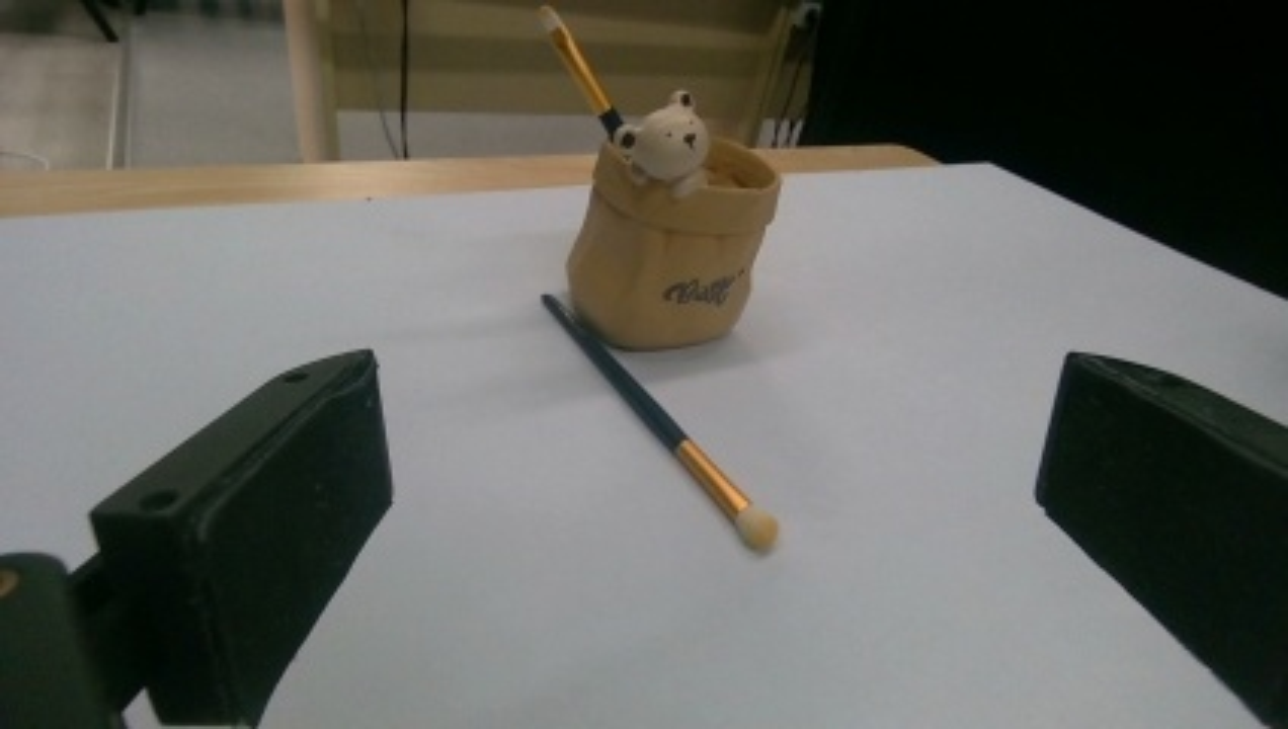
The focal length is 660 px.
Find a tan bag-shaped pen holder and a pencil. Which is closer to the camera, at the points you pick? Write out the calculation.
Tan bag-shaped pen holder: pixel (663, 250), depth ≈ 25.9 cm
Pencil: pixel (754, 520), depth ≈ 21.4 cm
Compare the depths: 21.4 < 25.9
Closer to the camera: pencil
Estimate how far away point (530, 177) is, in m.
0.47
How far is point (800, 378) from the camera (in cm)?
29.8
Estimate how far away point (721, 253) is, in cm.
26.9
